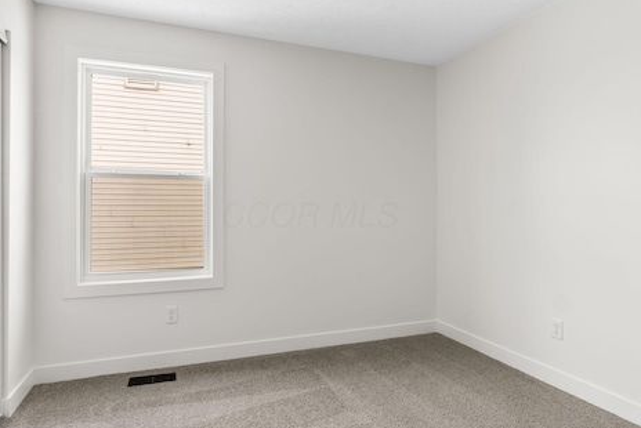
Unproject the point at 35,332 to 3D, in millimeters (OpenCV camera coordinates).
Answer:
(-1880, 777, 2590)

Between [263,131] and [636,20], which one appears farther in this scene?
[263,131]

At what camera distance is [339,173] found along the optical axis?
3.41m

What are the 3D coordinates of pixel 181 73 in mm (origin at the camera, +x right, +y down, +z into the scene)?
(-1037, -1043, 2958)

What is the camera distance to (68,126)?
263 cm

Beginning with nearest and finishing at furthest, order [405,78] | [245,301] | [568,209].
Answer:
1. [568,209]
2. [245,301]
3. [405,78]

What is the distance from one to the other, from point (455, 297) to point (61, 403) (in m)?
2.99

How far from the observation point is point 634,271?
222 cm

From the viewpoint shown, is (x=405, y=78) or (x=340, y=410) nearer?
(x=340, y=410)

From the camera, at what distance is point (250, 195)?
10.2 feet

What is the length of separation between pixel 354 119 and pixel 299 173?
69cm

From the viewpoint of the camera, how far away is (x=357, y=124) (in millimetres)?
3464

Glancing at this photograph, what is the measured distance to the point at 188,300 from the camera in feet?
9.65

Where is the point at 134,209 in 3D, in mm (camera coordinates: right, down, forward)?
(-1360, -35, 2893)

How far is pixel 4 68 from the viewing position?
2149 mm

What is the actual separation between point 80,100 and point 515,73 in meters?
3.08

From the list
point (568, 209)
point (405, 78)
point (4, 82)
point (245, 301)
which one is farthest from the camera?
point (405, 78)

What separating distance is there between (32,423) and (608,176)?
3.45 metres

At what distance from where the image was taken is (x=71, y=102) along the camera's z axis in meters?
2.63

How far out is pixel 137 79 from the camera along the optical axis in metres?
2.88

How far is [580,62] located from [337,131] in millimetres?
1715

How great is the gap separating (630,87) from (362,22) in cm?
168

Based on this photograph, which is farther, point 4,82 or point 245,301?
point 245,301
